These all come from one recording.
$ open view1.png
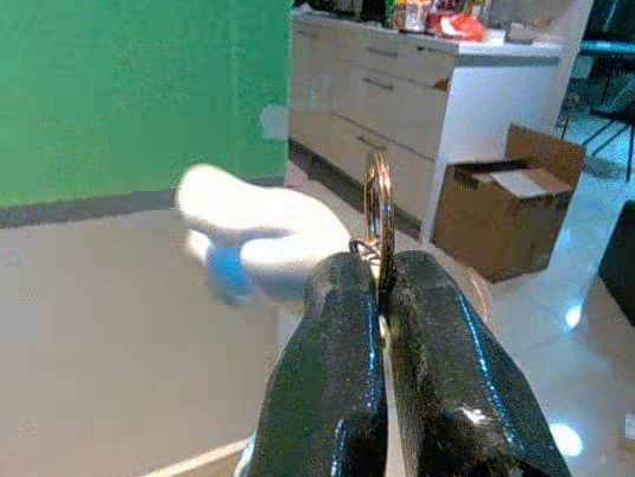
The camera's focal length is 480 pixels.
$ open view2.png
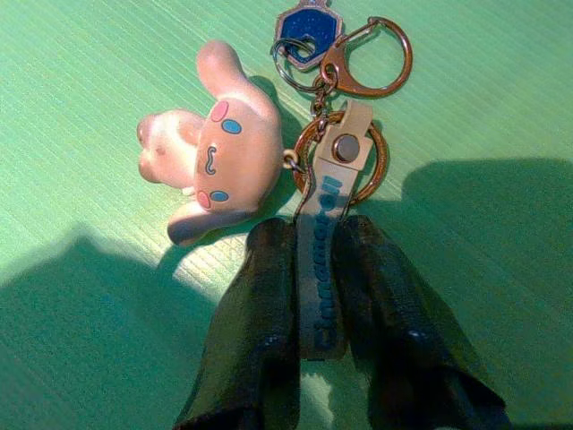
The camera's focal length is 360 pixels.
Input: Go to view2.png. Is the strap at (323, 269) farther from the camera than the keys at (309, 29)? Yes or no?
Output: No.
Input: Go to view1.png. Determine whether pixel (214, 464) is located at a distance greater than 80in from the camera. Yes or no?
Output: No.
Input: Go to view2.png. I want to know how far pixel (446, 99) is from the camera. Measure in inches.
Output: 4.4in.
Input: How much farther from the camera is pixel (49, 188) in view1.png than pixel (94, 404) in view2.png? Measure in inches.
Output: 17.4in.
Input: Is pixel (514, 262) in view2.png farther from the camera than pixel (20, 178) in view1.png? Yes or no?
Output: No.
